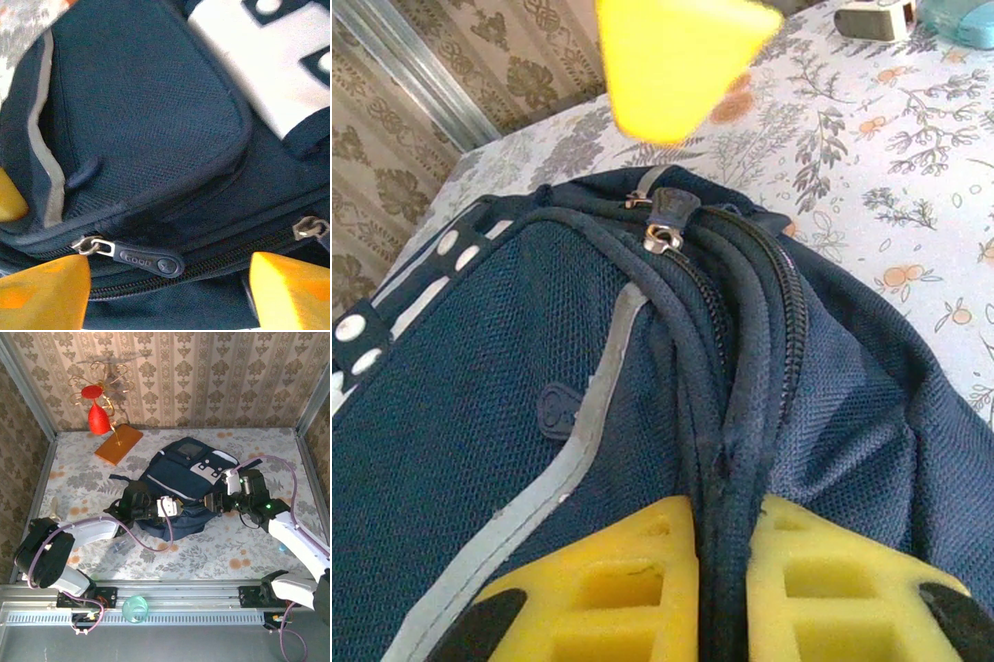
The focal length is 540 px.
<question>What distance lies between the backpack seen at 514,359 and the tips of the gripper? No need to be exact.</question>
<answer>~89 millimeters</answer>
